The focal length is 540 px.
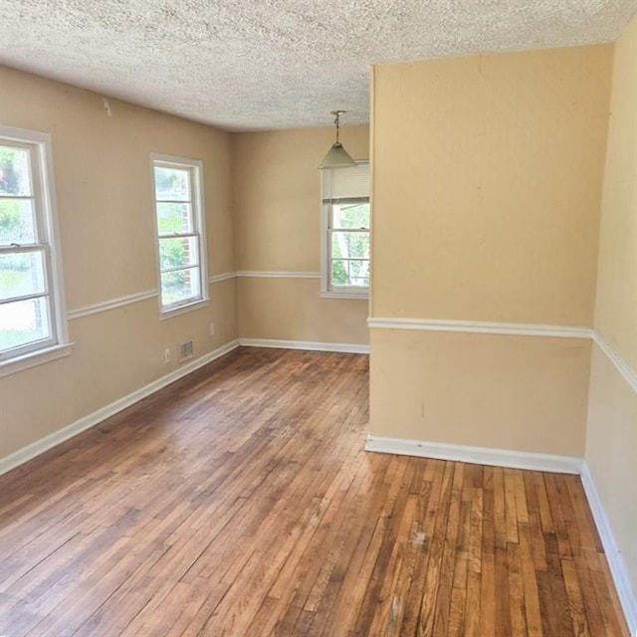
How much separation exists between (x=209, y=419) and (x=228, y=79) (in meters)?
2.44

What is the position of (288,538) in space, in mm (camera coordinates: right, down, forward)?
(-145, 1052, 2592)

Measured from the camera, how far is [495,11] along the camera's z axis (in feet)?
7.91

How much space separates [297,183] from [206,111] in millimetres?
1512

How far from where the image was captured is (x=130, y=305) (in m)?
4.45

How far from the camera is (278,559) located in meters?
2.43

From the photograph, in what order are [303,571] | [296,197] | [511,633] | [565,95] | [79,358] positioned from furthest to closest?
[296,197], [79,358], [565,95], [303,571], [511,633]

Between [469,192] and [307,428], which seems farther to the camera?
[307,428]

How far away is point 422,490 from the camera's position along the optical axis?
10.0 ft

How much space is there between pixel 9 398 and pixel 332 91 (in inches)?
118

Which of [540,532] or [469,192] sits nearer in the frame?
[540,532]

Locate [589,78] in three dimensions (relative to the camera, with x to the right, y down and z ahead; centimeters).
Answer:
(145, -128, 290)

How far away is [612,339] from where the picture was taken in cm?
262

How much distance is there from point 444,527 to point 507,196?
1.84 m

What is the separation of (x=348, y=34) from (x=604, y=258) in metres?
1.74

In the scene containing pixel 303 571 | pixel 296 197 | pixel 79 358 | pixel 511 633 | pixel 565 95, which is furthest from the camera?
pixel 296 197

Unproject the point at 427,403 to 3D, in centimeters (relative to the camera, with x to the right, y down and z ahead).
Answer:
(69, 54, 345)

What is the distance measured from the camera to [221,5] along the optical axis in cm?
233

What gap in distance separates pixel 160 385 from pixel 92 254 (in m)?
1.45

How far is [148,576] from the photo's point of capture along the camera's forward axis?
2.32 metres

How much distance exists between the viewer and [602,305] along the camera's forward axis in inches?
113

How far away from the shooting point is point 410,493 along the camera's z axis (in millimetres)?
3025
